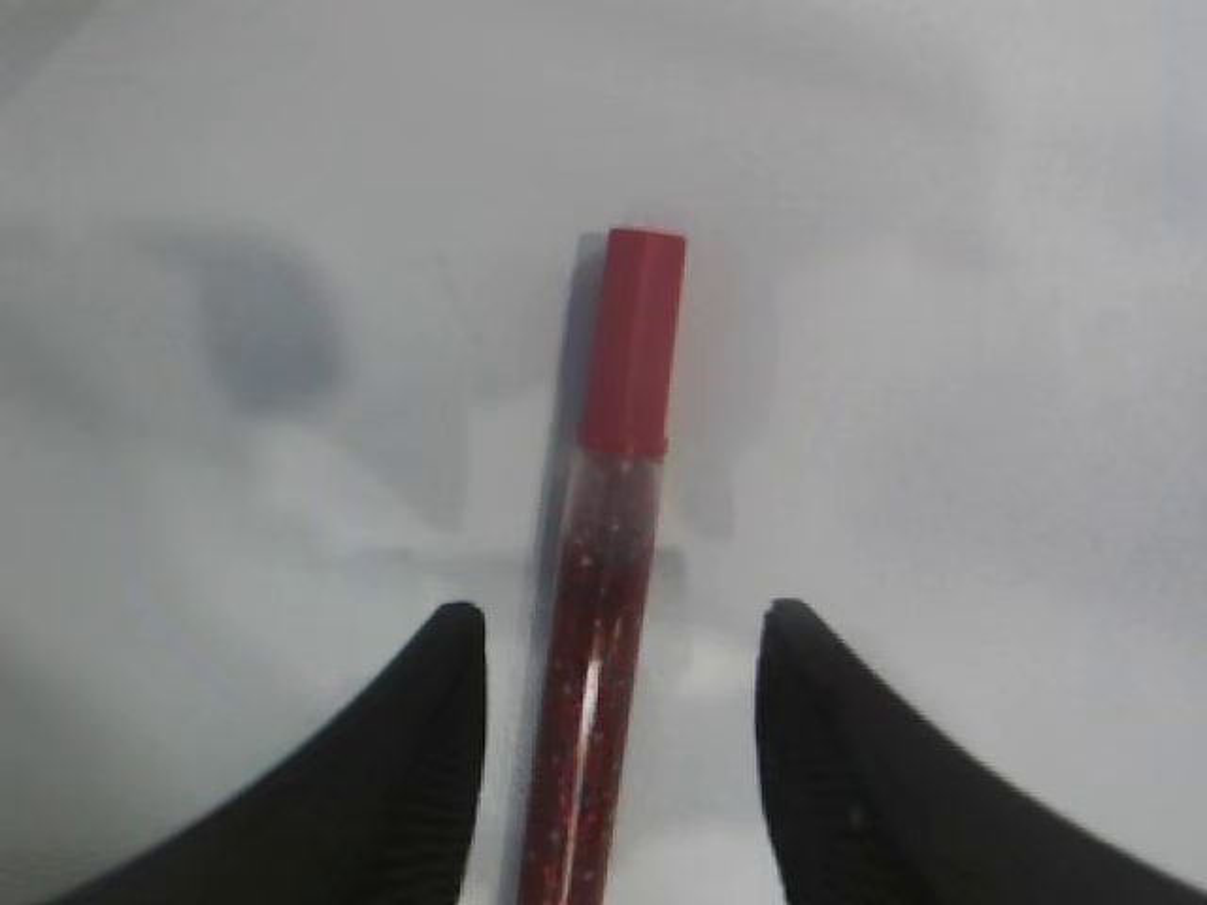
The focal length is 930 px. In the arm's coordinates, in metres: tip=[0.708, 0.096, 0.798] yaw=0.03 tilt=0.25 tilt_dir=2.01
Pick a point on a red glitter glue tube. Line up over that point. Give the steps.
Red glitter glue tube: pixel (608, 568)
Spot straight below the gripper: (633, 612)
Gap right in the picture ≈ -0.004 m
Gap up in the picture ≈ 0.006 m
Picture right, in the arm's axes = (cos(yaw), sin(yaw)) = (cos(0.03), sin(0.03)) = (1.000, 0.030)
Picture up, in the arm's axes = (-sin(yaw), cos(yaw)) = (-0.030, 1.000)
Move = gap right × picture right + gap up × picture up = -0.004 × (1.000, 0.030) + 0.006 × (-0.030, 1.000) = (-0.004, 0.006) m
Target = tip + move = (0.708, 0.096) + (-0.004, 0.006) = (0.704, 0.102) m
Length of the move = √((-0.004)² + 0.006²) = 0.007 m
Already lined up (within 0.02 m)? 0.007 < 0.02, so yes
